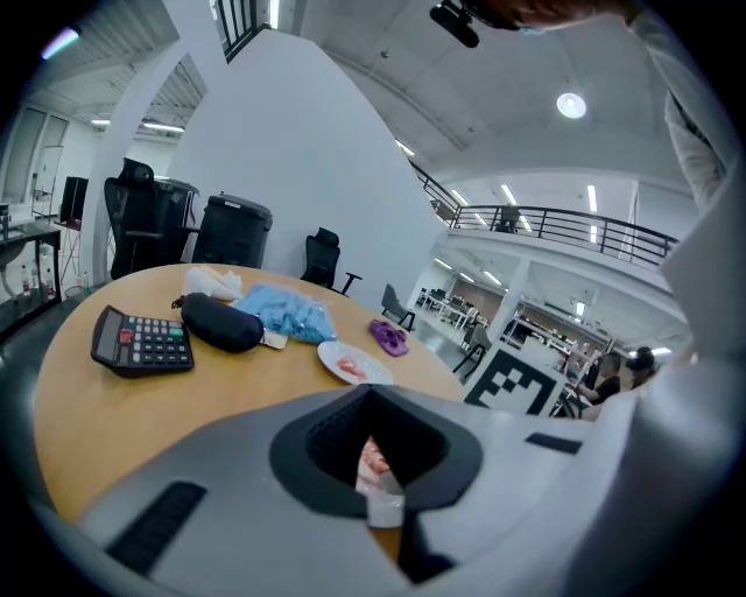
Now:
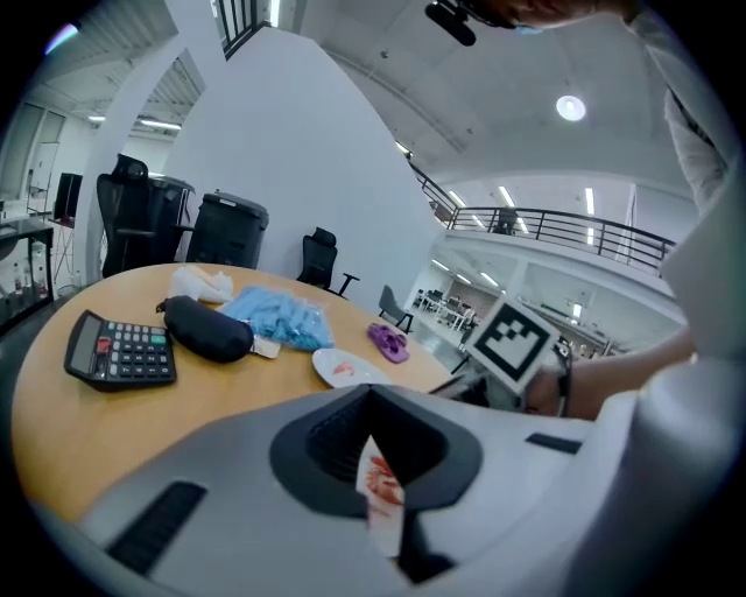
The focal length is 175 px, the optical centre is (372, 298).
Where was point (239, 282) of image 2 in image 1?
[248, 281]
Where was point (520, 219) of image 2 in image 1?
[522, 217]
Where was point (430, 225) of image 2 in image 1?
[432, 224]
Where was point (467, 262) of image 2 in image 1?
[470, 261]
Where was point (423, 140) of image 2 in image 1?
[424, 139]
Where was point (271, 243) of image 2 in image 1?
[274, 243]
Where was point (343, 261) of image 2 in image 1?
[345, 261]
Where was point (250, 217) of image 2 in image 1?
[254, 218]
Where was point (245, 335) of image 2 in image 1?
[256, 327]
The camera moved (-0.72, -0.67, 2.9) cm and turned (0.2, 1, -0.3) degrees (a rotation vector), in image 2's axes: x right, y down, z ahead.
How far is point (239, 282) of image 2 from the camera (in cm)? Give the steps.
In image 1: (248, 281)
Lens distortion: too large to triangulate
Depth by eye ≈ 48.4 cm
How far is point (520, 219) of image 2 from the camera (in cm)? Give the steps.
In image 1: (522, 217)
Lens distortion: too large to triangulate
Depth by eye ≈ 315.7 cm
